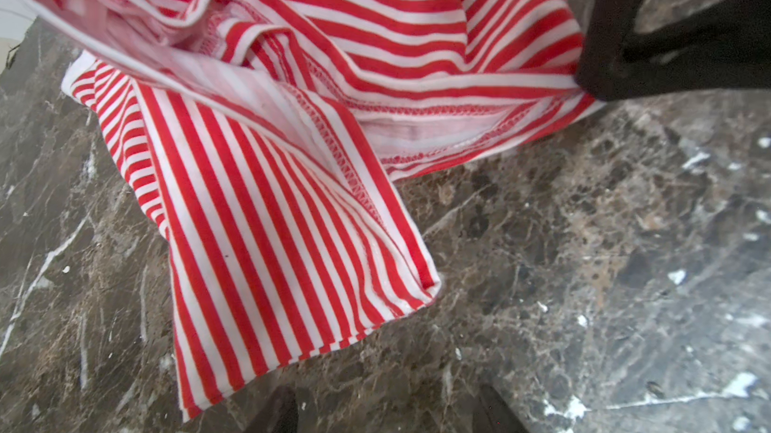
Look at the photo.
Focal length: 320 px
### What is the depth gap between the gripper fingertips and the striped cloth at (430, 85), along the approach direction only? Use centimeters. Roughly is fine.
7cm

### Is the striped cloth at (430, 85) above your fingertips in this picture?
Yes

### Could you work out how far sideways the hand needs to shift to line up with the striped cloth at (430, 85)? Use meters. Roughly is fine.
Right by 0.02m

